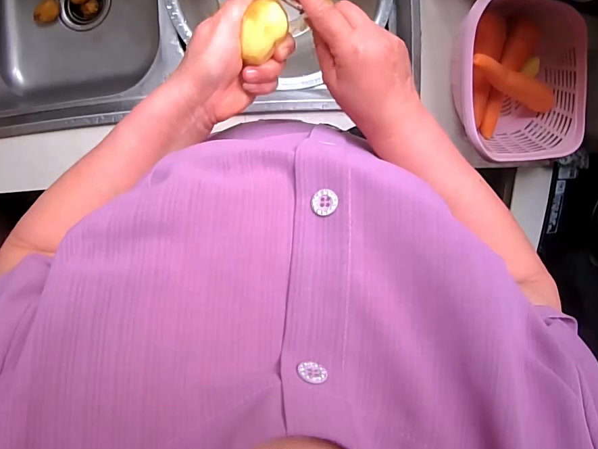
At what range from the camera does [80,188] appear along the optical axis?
0.31 m

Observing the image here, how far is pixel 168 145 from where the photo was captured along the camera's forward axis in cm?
31.7

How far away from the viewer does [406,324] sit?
0.665 feet

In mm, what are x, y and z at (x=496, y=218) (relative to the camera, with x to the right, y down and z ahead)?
(179, -4, 343)

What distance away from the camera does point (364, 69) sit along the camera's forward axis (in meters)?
0.30

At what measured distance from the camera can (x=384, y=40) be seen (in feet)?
0.99

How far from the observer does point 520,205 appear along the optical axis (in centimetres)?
68.7

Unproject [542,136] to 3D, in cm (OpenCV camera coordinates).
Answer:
(40.4, -13.5, 58.2)

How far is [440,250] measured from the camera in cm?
20.5

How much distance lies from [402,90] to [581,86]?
0.42 m

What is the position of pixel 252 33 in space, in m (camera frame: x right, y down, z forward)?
(-0.033, -0.148, 0.298)

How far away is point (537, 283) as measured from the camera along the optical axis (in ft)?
1.11

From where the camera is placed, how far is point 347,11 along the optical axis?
0.30 m

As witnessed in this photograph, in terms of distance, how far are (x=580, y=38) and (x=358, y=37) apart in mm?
457
